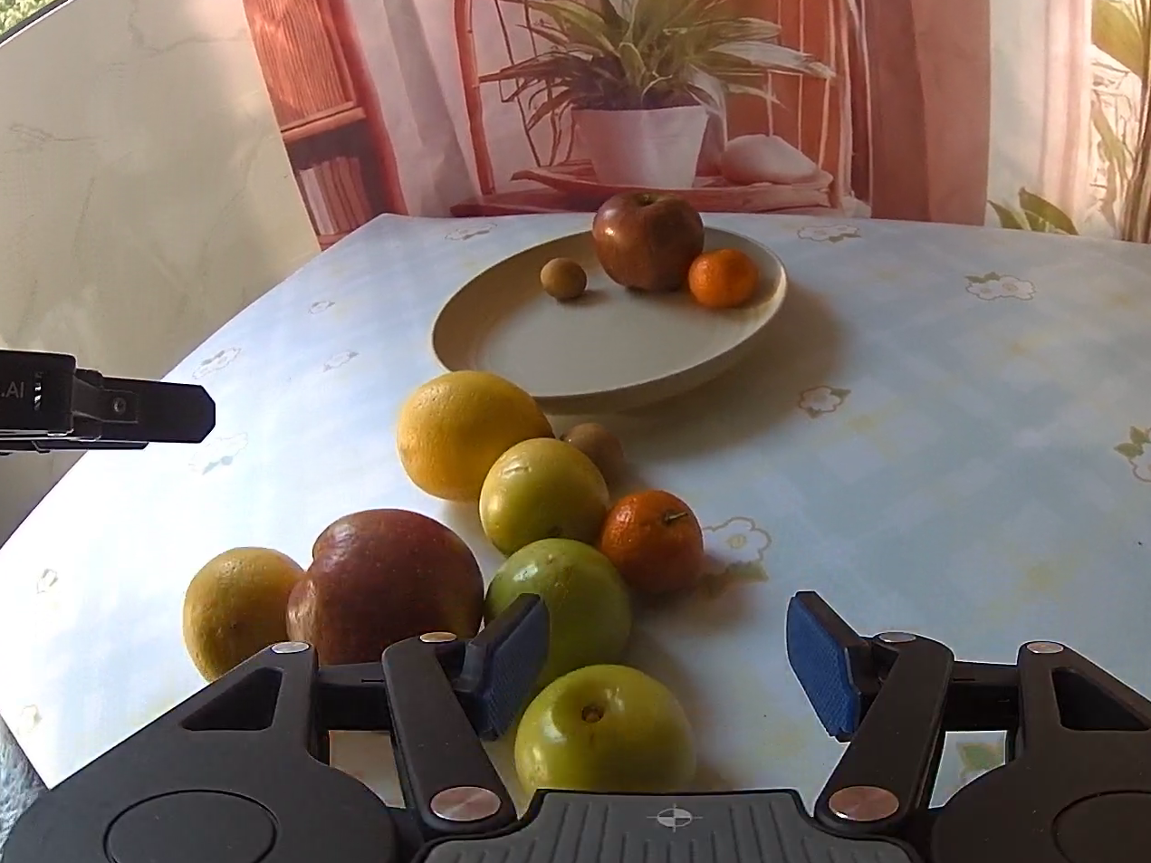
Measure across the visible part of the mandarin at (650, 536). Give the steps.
Actual size ~ 3.8 cm
Edges: (620, 499), (692, 587)
Size in pixels = sqrt((692 - 620)**2 + (587 - 499)**2) = 114 px
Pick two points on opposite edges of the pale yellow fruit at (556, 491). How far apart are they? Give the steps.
Actual size ~ 4.6 cm
Edges: (478, 503), (607, 485)
Size in pixels = sqrt((607 - 478)**2 + (503 - 485)**2) = 130 px
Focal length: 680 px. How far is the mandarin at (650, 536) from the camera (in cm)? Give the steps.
Depth = focal length * actual size / size in pixels = 680 * 3.8 / 114 = 22.7 cm
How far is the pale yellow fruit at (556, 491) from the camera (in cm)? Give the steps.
Depth = focal length * actual size / size in pixels = 680 * 4.6 / 130 = 24.1 cm
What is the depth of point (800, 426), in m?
0.292
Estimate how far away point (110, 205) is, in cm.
74.6
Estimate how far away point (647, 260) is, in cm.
37.2
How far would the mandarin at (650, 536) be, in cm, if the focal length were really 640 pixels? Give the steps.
Depth = focal length * actual size / size in pixels = 640 * 3.8 / 114 = 21.3 cm
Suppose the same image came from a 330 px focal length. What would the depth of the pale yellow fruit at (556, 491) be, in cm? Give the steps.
Depth = focal length * actual size / size in pixels = 330 * 4.6 / 130 = 11.7 cm
